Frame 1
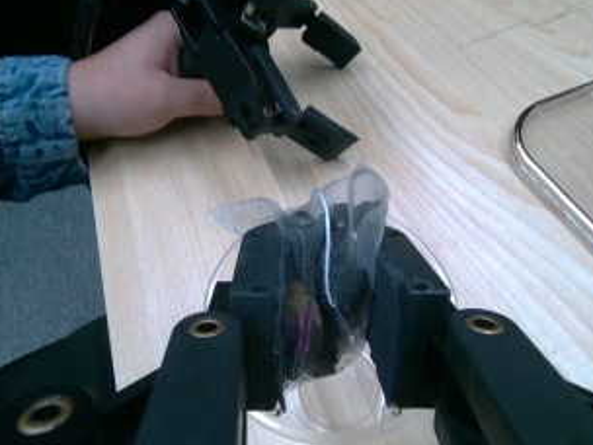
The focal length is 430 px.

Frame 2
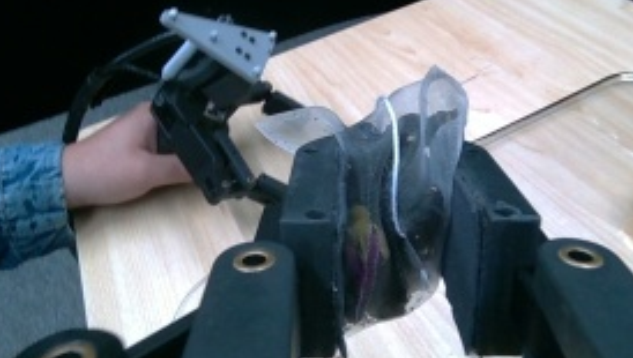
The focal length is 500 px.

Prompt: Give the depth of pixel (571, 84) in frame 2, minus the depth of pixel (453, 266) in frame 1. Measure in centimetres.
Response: 22.1 centimeters

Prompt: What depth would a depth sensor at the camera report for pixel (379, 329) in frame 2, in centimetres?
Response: 31.7 centimeters

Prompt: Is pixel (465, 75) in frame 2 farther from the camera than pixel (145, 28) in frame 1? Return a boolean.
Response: True

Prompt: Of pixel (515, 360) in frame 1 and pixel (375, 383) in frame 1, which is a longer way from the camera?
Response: Pixel (375, 383) in frame 1

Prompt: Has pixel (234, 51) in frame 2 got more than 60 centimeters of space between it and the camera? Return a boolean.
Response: False

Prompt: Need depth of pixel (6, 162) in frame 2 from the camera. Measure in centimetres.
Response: 36.9 centimeters

